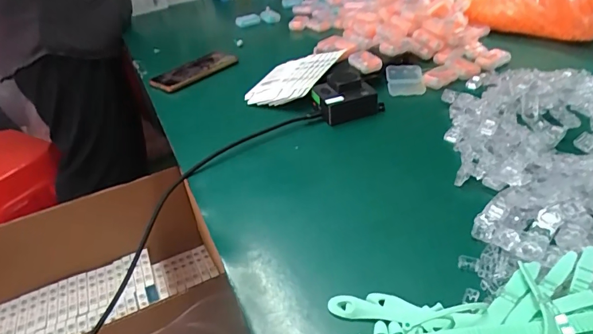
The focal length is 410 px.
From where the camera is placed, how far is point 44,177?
110.1 centimetres

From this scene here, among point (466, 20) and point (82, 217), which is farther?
point (82, 217)

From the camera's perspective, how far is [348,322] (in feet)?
1.05

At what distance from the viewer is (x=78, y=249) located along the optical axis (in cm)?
90.6

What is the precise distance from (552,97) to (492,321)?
37.5 centimetres

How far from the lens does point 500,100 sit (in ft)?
1.77

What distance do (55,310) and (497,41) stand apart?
3.435ft

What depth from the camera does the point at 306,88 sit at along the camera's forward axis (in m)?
0.58

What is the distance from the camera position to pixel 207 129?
2.426 feet

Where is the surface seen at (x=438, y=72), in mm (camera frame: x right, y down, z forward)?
(216, -144, 621)

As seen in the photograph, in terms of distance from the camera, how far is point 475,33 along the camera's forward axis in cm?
72.8

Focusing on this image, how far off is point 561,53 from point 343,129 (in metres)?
0.41

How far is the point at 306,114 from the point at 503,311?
1.154ft

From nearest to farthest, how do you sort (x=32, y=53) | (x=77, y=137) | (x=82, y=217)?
(x=82, y=217) → (x=32, y=53) → (x=77, y=137)

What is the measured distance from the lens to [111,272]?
0.96 metres

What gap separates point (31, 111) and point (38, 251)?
3.688 ft

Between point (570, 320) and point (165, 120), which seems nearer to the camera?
point (570, 320)

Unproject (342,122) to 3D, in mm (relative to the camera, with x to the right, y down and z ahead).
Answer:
(64, -61, 563)

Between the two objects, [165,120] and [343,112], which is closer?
[343,112]

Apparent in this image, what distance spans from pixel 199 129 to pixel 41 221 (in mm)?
417

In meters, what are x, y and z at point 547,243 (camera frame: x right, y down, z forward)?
(0.217, 0.066, 0.353)

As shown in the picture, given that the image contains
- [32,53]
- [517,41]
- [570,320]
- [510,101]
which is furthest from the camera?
[32,53]

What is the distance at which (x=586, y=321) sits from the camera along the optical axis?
10.57 inches
